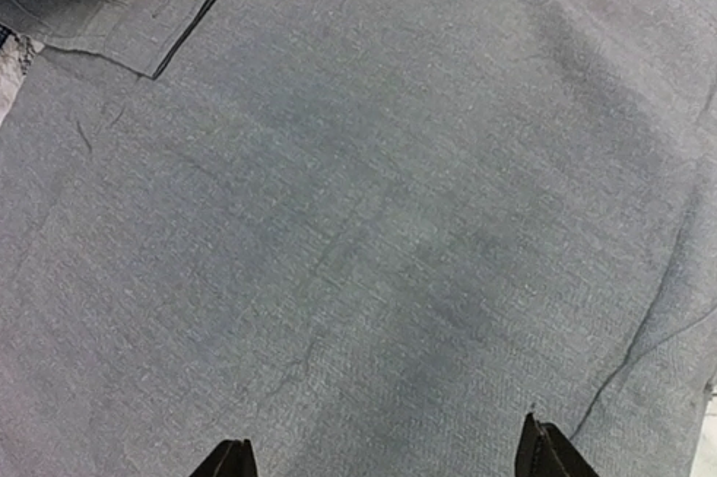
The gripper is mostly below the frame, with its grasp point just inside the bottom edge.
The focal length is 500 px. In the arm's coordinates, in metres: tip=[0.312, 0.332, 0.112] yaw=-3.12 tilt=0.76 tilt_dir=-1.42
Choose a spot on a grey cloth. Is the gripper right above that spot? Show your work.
Grey cloth: pixel (489, 155)
Spot straight below the gripper: (402, 415)
Gap right in the image ≈ 0.040 m
Gap up in the image ≈ 0.106 m
Image right, in the arm's axes = (cos(yaw), sin(yaw)) = (cos(-3.12), sin(-3.12)) = (-1.000, -0.022)
Image up, in the arm's axes = (-sin(yaw), cos(yaw)) = (0.022, -1.000)
Move = gap right × image right + gap up × image up = 0.040 × (-1.000, -0.022) + 0.106 × (0.022, -1.000) = (-0.038, -0.107) m
New position = tip + move = (0.312, 0.332) + (-0.038, -0.107) = (0.274, 0.225) m
Length of the move = √((-0.038)² + (-0.107)²) = 0.114 m
Lined up (within 0.02 m)? 0.114 ≥ 0.02, so no
